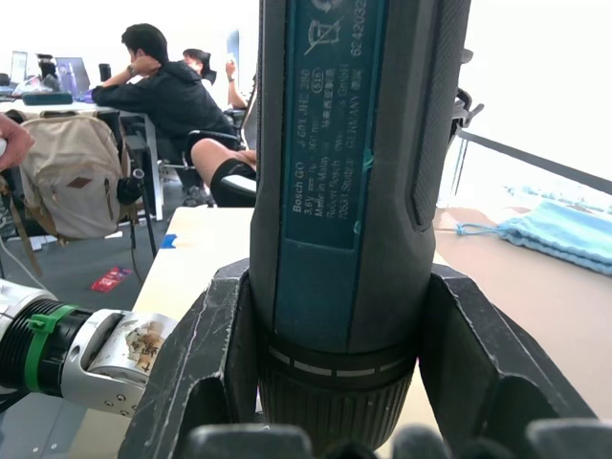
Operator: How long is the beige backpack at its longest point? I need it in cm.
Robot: The overall length of the beige backpack works out to 39.9 cm.
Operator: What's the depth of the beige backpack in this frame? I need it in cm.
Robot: The beige backpack is at a depth of 112.3 cm.
